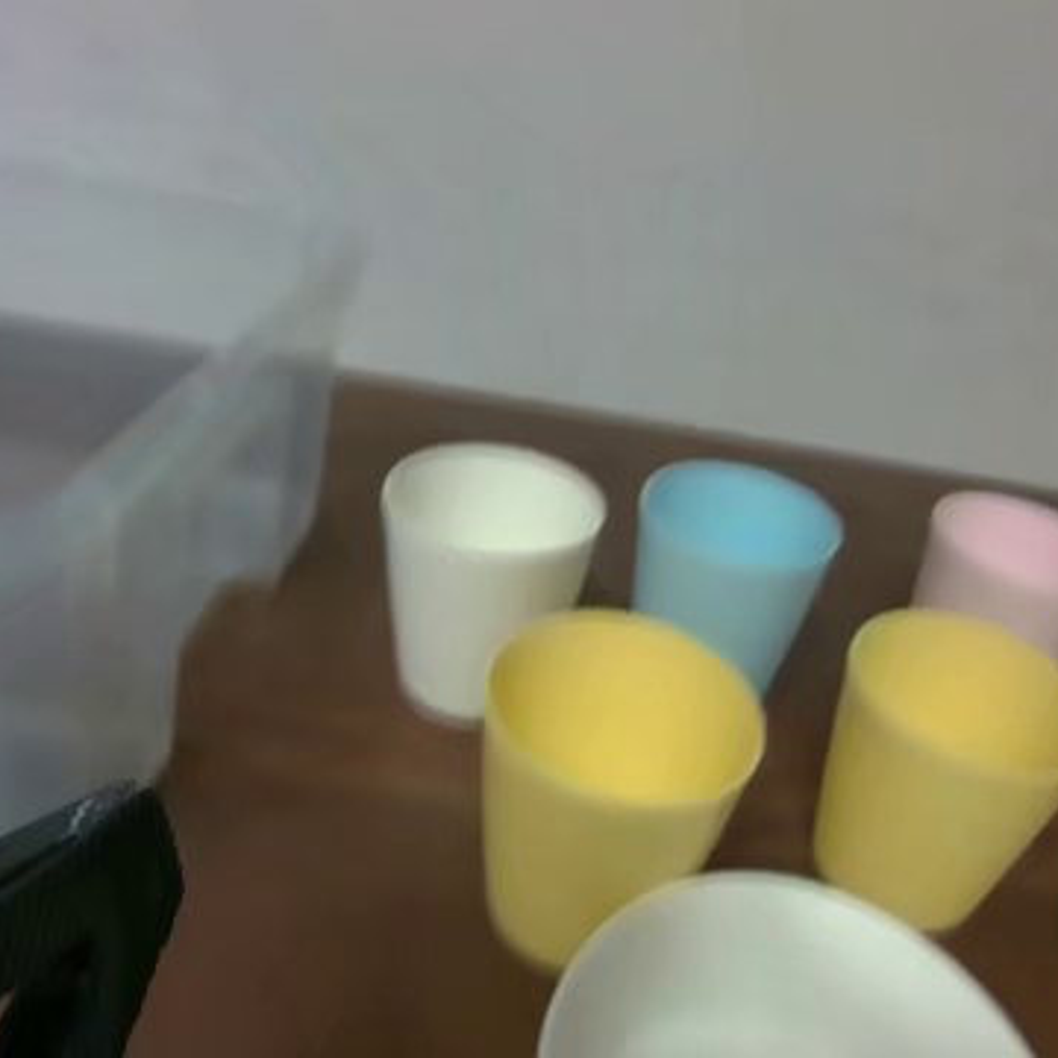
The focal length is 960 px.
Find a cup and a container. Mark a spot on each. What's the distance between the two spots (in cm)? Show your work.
Cup: pixel (924, 850), depth: about 28.1 cm
Container: pixel (10, 351), depth: about 40.5 cm
Gap in the image plane: about 39.0 cm
Depth gap = 40.5 - 28.1 = 12.4 cm
Distance = sqrt(gap in the image plane^2 + depth gap^2) = sqrt(39.0^2 + 12.4^2) = 40.9 cm
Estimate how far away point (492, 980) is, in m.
0.27
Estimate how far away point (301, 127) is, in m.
0.52
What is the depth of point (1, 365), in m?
0.41
